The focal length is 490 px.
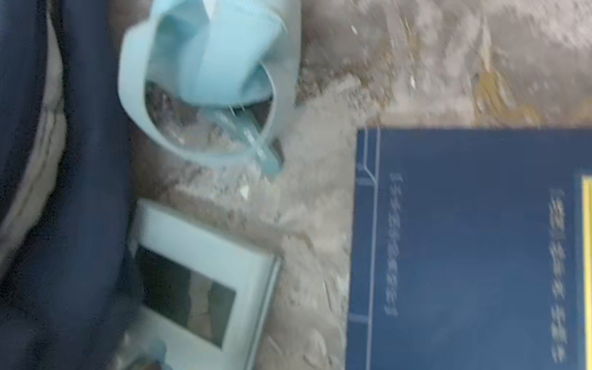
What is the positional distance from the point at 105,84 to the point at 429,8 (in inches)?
5.93

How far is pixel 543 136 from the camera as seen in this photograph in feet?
0.524

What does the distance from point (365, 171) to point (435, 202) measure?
0.032 meters

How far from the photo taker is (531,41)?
0.562 ft

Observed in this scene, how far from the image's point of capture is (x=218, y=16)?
177 millimetres

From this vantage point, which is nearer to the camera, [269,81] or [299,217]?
[269,81]

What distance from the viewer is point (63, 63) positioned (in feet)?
0.797

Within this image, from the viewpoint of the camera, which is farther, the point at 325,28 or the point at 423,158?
the point at 325,28

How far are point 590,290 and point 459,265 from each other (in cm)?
4.5

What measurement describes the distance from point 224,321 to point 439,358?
9.0cm

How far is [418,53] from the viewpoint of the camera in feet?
0.644

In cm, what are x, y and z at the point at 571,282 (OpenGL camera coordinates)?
(9.3, -3.1, -15.6)

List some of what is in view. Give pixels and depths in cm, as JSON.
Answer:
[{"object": "light-blue calculator", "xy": [200, 304], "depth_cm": 23.0}]

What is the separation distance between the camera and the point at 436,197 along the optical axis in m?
0.183

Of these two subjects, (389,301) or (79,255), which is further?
(79,255)

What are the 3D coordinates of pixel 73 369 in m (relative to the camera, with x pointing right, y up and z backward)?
(-0.084, -0.066, -0.230)

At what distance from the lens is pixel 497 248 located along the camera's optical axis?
0.170 meters

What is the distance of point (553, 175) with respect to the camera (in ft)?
0.519
